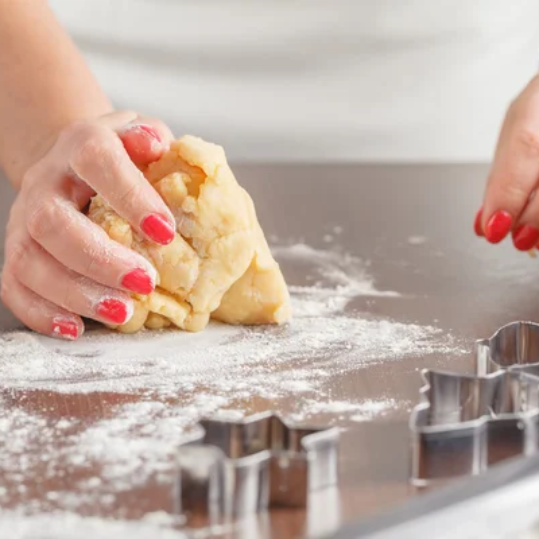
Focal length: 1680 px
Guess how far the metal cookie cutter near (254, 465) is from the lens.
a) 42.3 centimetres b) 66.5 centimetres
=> b
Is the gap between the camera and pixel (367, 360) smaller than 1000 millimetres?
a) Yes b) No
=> a
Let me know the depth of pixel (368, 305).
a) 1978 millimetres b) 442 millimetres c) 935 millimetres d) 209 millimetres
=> c
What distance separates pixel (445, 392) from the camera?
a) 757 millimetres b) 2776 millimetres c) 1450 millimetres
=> a
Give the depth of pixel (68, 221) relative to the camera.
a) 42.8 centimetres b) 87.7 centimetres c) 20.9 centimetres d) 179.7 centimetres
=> b
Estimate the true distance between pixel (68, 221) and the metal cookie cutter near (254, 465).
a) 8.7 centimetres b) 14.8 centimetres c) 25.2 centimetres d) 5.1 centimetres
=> c
